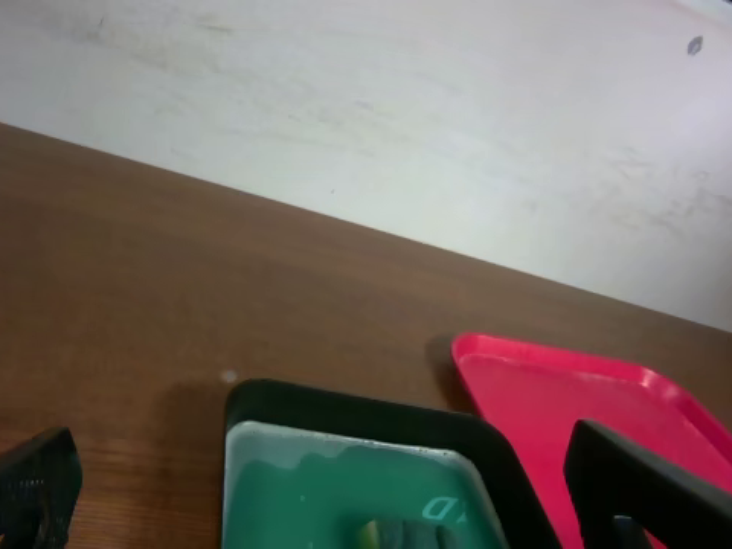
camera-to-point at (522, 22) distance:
56.6 centimeters.
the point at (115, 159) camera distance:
55.5 centimeters.
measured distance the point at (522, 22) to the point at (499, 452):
47.1 centimeters.
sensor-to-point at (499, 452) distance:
33.0 centimeters.
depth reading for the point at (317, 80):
56.1 centimeters.
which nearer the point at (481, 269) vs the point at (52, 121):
The point at (52, 121).
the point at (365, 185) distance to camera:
63.8 centimeters.
